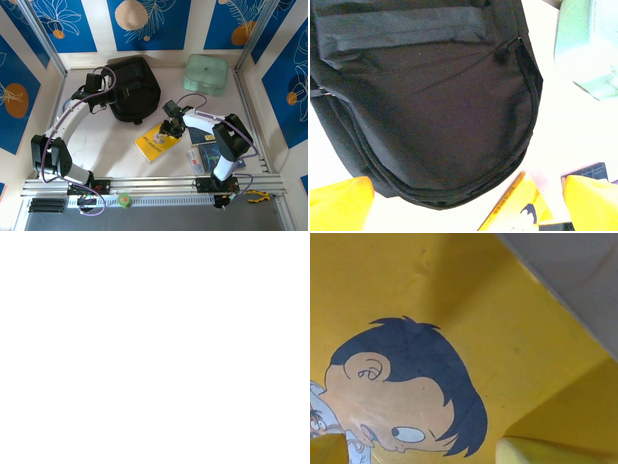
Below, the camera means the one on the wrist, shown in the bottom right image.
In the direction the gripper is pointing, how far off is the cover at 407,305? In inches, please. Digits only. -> 0.4
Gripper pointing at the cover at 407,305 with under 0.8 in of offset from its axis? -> no
